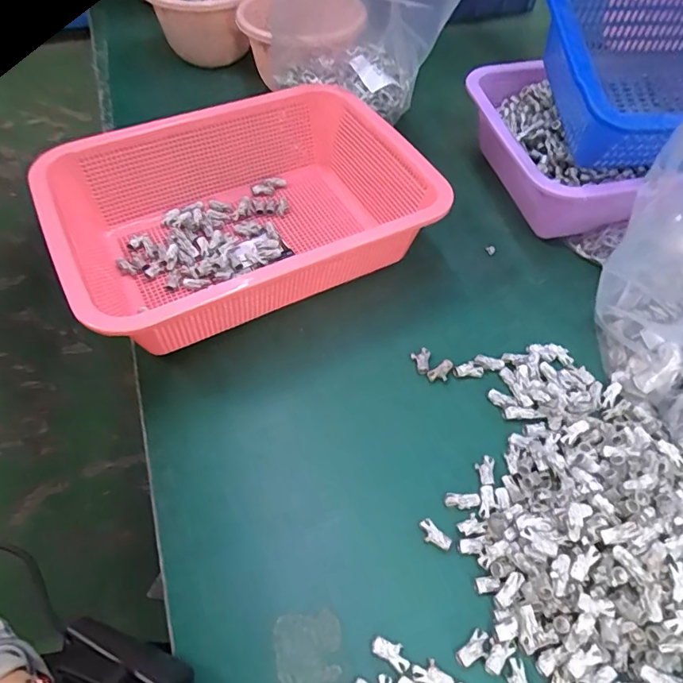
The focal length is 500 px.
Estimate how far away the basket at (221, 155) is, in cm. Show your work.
Edge pixels: (66, 302), (443, 176)
Actual span ≈ 34.5 cm
Span in pixels = √((443 - 66)² + (302 - 176)²) = 397 px
Distance from the camera = focal length × actual span / span in pixels = 500 × 34.5 / 397 = 43.5 cm
